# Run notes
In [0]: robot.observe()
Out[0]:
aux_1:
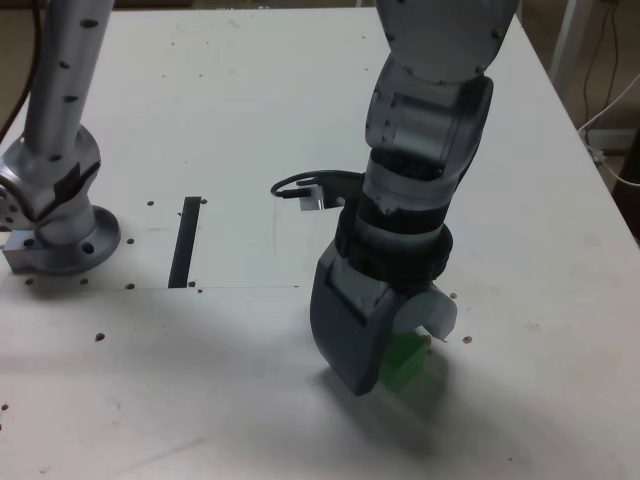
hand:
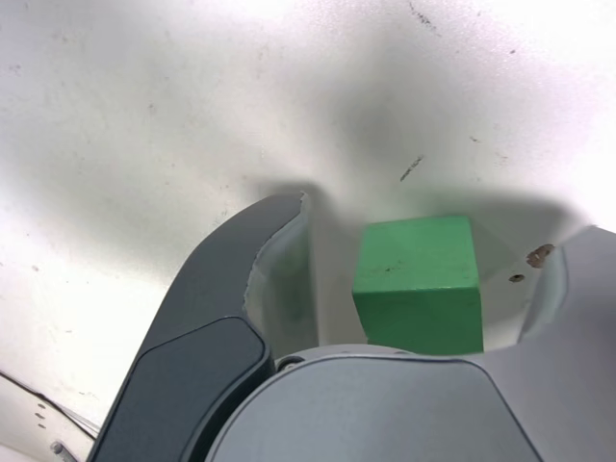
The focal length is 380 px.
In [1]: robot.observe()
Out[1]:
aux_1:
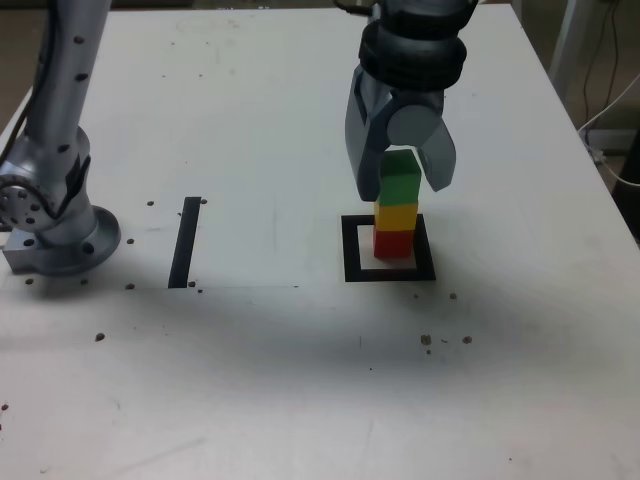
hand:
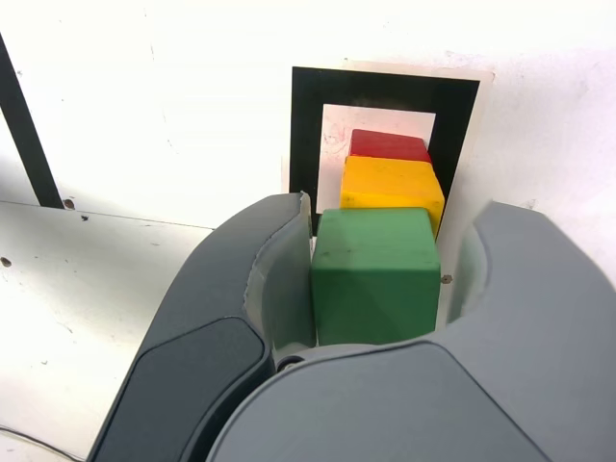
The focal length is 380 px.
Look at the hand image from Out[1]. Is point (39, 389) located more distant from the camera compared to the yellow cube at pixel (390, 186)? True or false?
true
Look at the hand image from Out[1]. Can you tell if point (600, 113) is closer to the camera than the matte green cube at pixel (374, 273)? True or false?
false
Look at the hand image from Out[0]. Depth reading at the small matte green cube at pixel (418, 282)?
4.5 in, roughly.
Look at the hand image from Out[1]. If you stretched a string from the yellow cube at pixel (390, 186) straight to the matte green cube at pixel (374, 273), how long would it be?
I get 2.0 in.
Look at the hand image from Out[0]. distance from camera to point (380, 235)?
Estimated at 5.6 in.
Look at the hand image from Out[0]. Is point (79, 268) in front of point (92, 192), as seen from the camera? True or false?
false
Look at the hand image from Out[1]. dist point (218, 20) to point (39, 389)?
roughly 17.6 in
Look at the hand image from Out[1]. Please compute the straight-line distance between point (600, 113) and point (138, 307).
Approximately 13.7 in.
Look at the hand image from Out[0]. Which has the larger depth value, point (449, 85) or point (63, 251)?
Point (63, 251) is further.
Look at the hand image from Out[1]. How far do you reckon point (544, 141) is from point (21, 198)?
Approximately 13.8 in.
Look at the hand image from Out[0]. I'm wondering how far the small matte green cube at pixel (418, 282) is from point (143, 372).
About 3.1 in apart.
